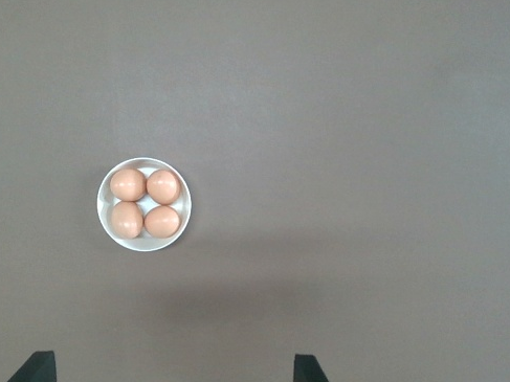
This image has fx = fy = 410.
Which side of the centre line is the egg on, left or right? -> left
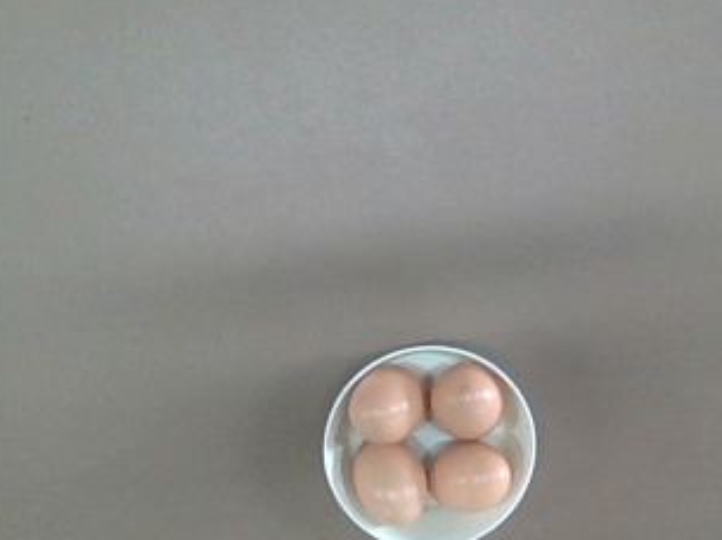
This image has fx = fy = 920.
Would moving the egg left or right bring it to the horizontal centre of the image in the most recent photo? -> left
